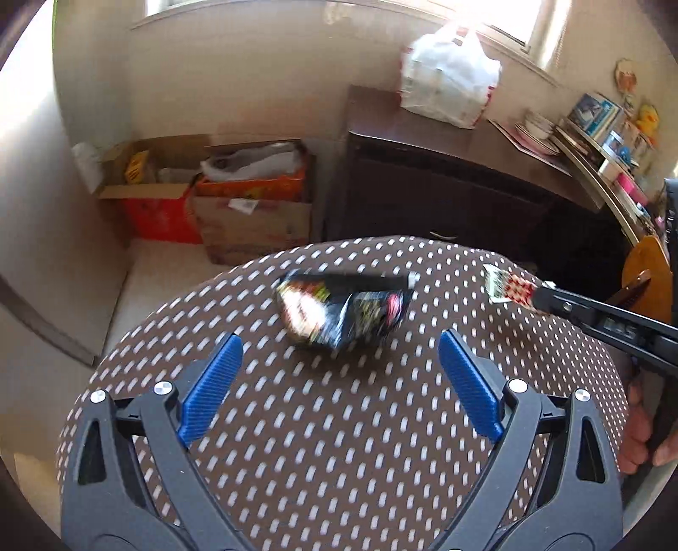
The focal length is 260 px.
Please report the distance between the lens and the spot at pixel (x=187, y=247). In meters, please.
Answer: 1.006 meters
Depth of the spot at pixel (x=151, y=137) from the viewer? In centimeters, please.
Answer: 81.0 centimeters
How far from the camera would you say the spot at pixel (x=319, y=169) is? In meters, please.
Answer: 0.963 meters
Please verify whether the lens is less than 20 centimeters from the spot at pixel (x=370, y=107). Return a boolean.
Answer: false
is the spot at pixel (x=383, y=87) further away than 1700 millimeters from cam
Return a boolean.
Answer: false
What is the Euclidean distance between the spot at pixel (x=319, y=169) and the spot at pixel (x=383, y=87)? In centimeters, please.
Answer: 39.9 centimeters
